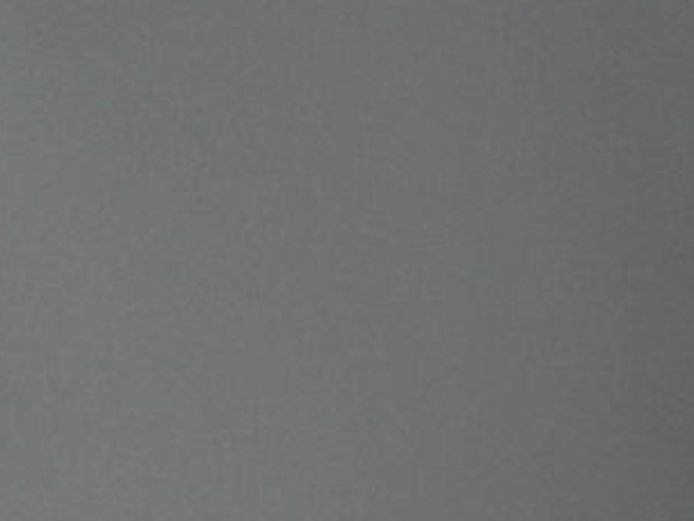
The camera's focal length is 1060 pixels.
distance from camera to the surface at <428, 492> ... 0.379m
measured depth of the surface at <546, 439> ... 0.379m
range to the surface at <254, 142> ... 0.397m
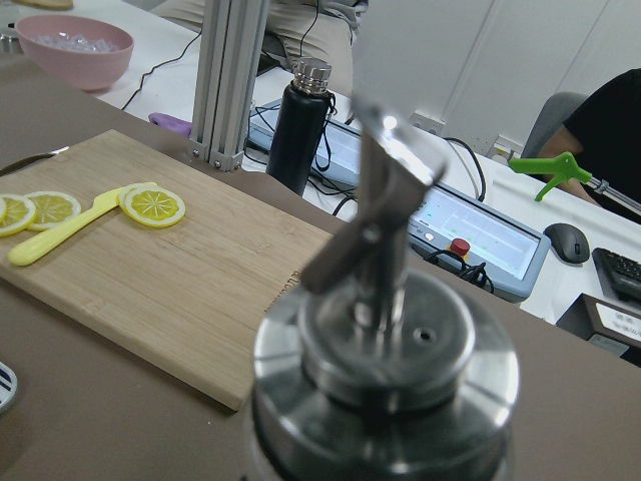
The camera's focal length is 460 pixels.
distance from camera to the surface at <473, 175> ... 1.053m
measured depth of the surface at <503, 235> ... 0.817m
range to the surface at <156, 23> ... 1.316m
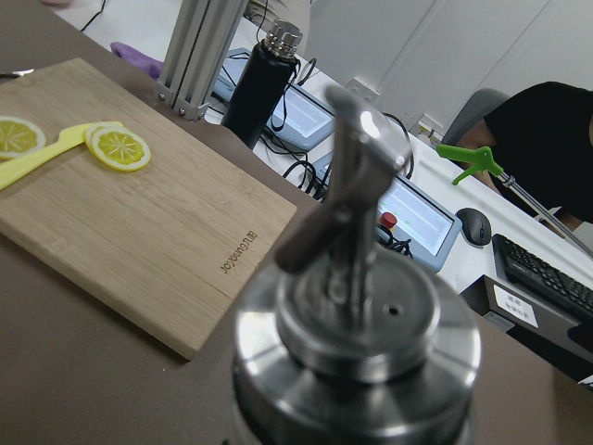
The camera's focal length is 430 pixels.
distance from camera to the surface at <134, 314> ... 0.345m
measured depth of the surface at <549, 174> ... 1.320m
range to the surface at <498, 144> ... 1.374m
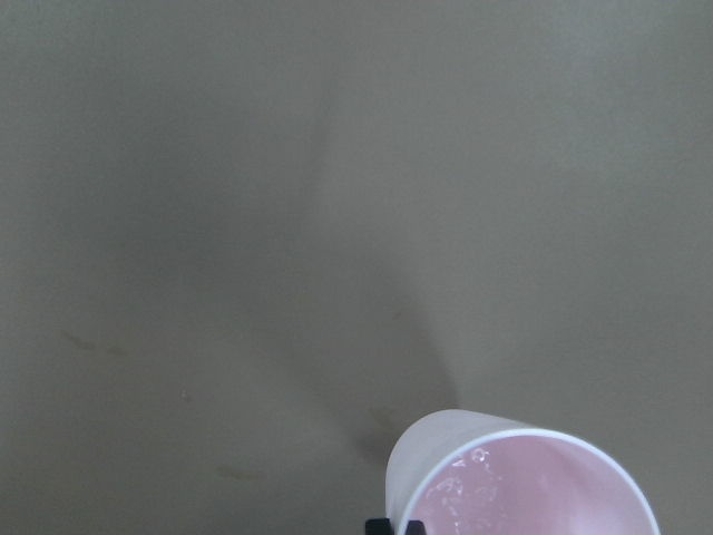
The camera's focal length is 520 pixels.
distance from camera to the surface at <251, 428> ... 0.239m
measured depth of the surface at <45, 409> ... 0.234m
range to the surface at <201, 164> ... 0.246m
